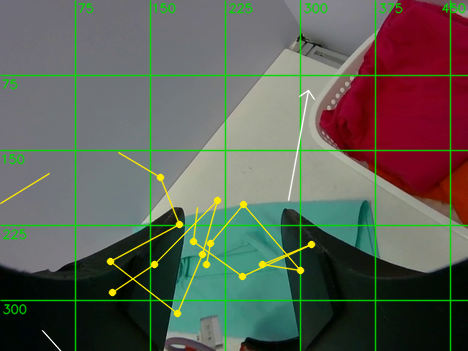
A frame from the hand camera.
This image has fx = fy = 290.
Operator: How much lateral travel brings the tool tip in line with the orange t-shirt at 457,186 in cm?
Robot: It comes to 25.4 cm right.
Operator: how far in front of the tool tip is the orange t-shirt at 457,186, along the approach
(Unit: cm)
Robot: 11.3 cm in the pointing direction.
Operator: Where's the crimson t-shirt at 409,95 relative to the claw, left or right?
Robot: Right!
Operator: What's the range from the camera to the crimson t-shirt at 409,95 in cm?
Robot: 36.8 cm from the camera.
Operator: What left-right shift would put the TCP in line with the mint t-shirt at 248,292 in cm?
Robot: It comes to 3.1 cm right.
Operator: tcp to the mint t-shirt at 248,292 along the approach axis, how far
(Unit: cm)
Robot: 7.9 cm in the pointing direction.
